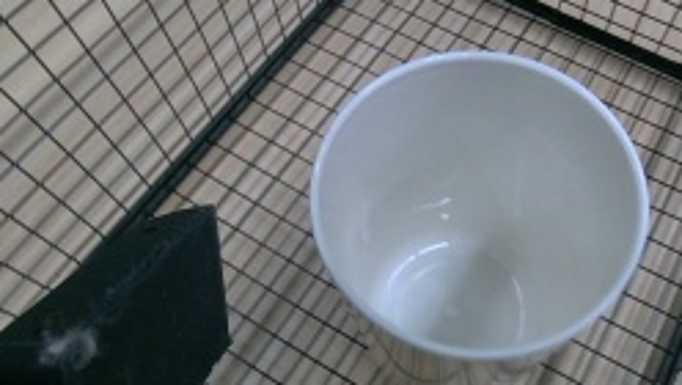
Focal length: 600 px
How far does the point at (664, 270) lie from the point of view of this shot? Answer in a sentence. The estimated depth of the point at (664, 270) from the camera is 8.6 in.
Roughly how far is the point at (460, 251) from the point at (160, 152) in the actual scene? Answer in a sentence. distance from the point at (460, 251) to the point at (160, 152) is roughly 5.2 in
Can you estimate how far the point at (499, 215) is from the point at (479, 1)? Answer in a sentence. Taking depth into account, the point at (479, 1) and the point at (499, 215) are 5.4 in apart.
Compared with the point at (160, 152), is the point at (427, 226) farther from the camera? Nope.
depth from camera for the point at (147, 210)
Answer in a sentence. The z-distance from the camera to the point at (147, 210) is 9.9 in.
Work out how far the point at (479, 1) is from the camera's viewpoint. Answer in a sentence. The camera is separated from the point at (479, 1) by 11.4 in.
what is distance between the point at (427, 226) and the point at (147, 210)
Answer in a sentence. Between the point at (427, 226) and the point at (147, 210), the distance is 4.5 in.
